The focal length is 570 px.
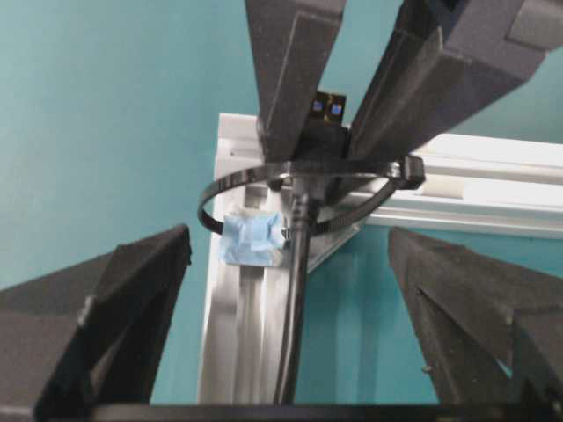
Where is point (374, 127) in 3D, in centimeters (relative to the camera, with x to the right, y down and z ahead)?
(2.4, -2.2, 14.1)

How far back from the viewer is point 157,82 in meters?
0.250

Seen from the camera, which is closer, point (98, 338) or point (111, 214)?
point (98, 338)

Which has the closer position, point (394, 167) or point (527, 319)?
point (527, 319)

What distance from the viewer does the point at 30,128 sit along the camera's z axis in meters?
0.234

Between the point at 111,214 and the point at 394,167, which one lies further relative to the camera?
the point at 111,214

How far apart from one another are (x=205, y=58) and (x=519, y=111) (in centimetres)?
14.7

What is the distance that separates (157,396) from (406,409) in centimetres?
15.0

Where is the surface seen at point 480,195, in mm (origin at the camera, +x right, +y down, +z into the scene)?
(75, -9, 212)

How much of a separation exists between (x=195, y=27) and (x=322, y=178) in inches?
5.69

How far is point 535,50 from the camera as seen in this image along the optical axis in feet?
0.344

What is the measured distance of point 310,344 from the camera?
0.213 meters

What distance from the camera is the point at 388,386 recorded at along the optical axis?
0.693 feet

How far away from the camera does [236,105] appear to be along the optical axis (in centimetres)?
25.0

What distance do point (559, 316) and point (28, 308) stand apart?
7.5 centimetres

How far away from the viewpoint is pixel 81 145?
0.234m

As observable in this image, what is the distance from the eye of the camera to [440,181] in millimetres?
212

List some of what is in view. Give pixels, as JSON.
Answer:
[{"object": "wire", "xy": [292, 308]}]
